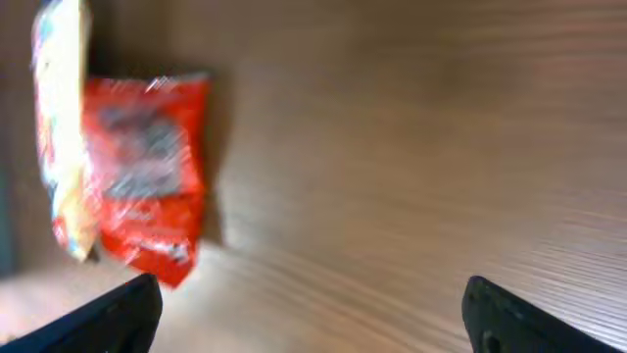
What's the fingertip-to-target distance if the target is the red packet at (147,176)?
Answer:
0.203 m
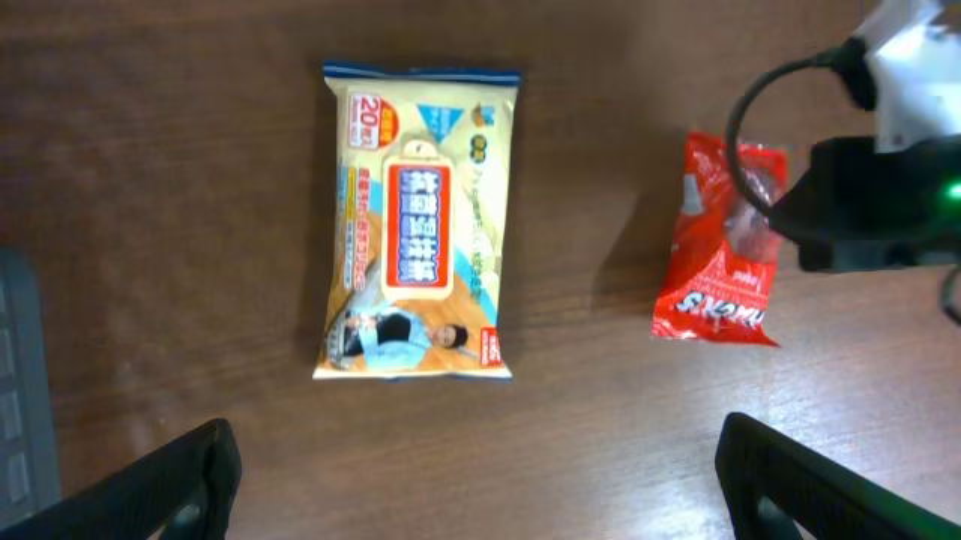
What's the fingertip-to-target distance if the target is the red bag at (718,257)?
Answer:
0.306 m
